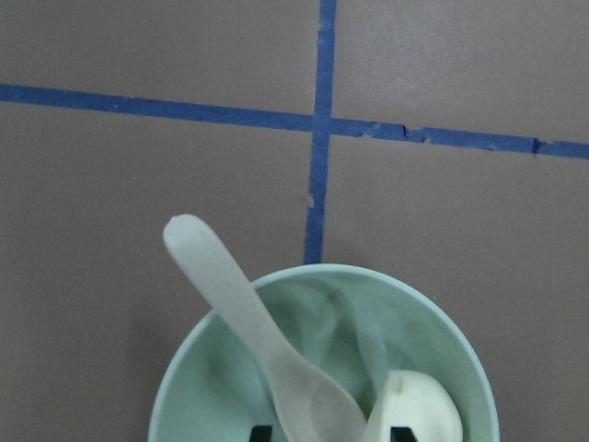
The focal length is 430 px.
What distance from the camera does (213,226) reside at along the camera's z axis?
226 millimetres

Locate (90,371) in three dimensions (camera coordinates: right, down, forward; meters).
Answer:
(-0.102, 0.075, 0.211)

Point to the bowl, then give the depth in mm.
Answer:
[368, 313], 198 mm

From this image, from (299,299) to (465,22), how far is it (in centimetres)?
19.2

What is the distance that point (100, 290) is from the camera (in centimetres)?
21.7

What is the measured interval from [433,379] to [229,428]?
3.74 inches

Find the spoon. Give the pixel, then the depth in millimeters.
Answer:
(239, 313), 171 millimeters

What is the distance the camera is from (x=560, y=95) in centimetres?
25.1

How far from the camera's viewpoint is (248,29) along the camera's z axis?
243 mm

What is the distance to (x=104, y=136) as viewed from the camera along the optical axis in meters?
0.228

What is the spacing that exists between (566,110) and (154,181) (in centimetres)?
24.1

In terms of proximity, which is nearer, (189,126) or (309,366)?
(309,366)

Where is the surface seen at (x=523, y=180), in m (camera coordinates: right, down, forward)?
(0.130, -0.022, 0.243)

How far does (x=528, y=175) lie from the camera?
24.3cm

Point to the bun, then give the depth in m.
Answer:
(420,414), 0.182 m

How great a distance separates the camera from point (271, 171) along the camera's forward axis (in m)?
0.232

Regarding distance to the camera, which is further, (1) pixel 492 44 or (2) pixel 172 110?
(1) pixel 492 44

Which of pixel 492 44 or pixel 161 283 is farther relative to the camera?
pixel 492 44

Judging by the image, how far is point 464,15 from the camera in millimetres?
254

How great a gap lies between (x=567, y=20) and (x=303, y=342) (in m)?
0.249
